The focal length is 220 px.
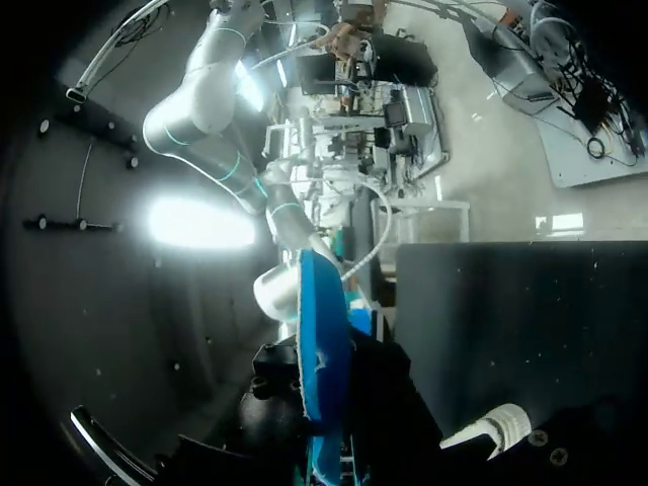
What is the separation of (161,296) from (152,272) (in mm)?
342

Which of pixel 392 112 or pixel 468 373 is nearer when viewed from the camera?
pixel 468 373

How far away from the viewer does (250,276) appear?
4969 mm

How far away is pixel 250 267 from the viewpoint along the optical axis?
16.387ft

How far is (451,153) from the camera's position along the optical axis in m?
1.36

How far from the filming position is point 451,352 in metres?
0.29

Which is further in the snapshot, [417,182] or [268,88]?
[268,88]

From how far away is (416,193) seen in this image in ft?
7.07

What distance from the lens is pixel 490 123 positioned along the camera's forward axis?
81.6cm

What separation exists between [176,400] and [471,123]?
4.38 m

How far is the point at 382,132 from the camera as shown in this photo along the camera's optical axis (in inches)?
79.81

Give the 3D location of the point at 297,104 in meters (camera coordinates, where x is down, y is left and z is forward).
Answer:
(-4.228, 0.972, 5.147)

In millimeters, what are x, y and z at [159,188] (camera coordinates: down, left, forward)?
(-804, 2253, 2064)

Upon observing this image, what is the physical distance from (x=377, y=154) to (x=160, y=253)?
338.5cm

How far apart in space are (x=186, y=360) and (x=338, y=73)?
409.2cm

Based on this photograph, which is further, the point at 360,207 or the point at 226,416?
the point at 226,416

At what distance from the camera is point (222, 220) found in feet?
10.33
